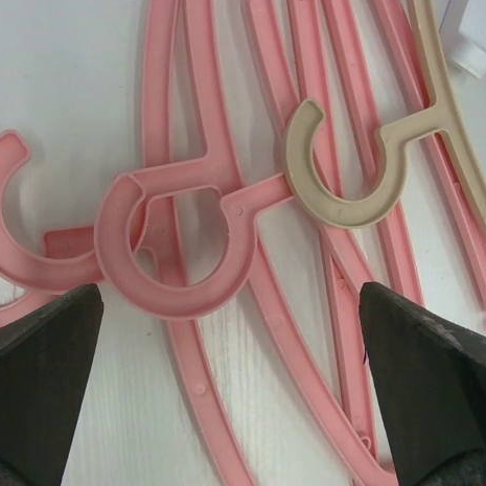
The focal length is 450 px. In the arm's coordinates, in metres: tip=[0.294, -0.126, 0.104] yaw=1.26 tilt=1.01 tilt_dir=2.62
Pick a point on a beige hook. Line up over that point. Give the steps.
Beige hook: pixel (337, 211)
Spot straight below the gripper: (185, 289)
Offset right in the image ≈ 0.085 m
Offset up in the image ≈ 0.041 m
Image right, in the arm's axes = (cos(yaw), sin(yaw)) = (cos(1.26), sin(1.26)) = (0.306, 0.952)
Image up, in the arm's axes = (-sin(yaw), cos(yaw)) = (-0.952, 0.306)
Move = offset right · image right + offset up · image up = 0.085 · (0.306, 0.952) + 0.041 · (-0.952, 0.306) = (-0.013, 0.093) m
Goal = tip + move = (0.294, -0.126) + (-0.013, 0.093) = (0.281, -0.033) m
Length of the move = √((-0.013)² + 0.093²) = 0.094 m
Lined up to begin with (within 0.02 m)? 0.094 ≥ 0.02, so no
